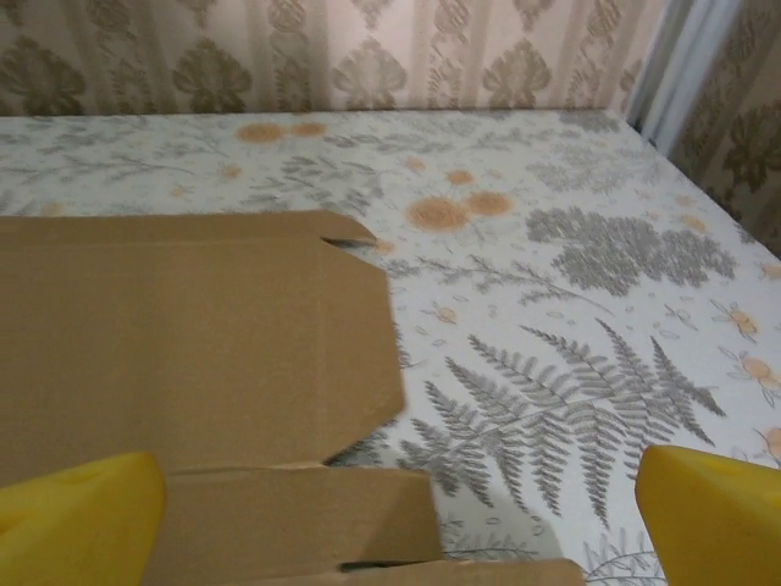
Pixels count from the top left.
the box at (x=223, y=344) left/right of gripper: Left
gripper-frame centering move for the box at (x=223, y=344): Left 8.0 cm and down 4.5 cm
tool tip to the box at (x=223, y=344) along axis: 12.3 cm
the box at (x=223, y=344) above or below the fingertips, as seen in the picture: Above
